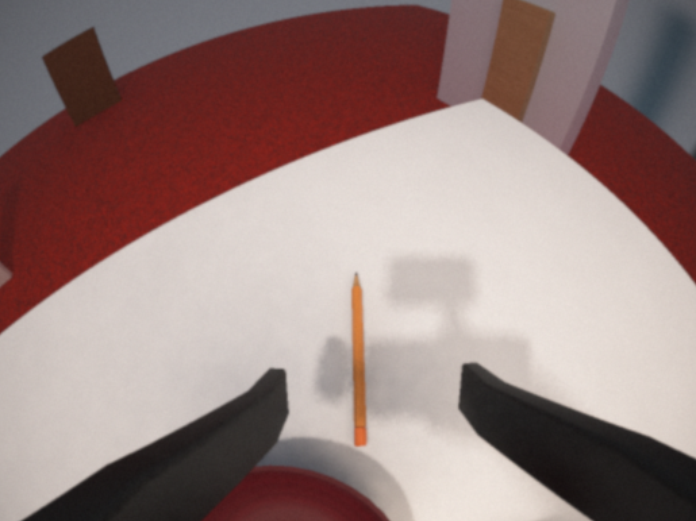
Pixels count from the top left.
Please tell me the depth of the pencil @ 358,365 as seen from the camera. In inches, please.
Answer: roughly 8.0 in
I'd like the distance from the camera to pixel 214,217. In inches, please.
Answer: roughly 11.4 in
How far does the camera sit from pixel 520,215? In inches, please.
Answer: roughly 11.4 in
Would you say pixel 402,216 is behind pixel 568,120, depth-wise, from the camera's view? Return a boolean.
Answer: false
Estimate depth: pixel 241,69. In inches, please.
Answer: roughly 90.2 in
